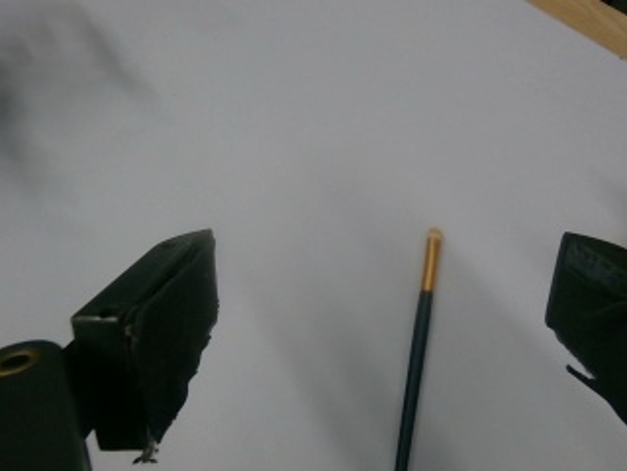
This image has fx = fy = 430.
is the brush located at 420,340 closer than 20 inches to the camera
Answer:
Yes
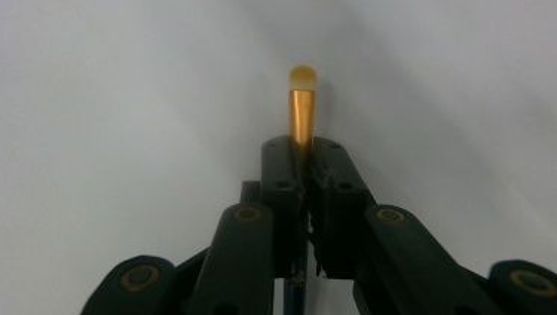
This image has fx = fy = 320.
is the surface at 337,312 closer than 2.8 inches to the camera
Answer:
No
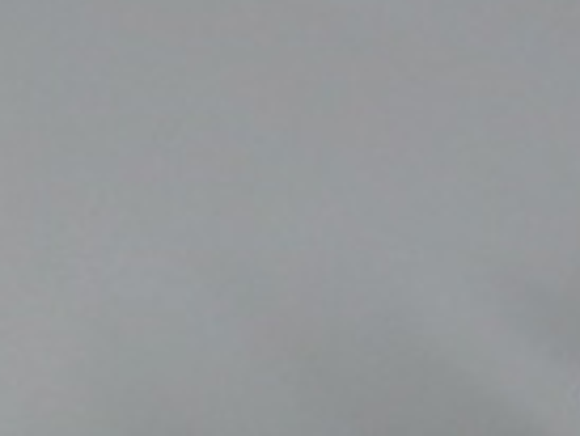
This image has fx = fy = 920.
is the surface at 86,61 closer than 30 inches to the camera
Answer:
Yes
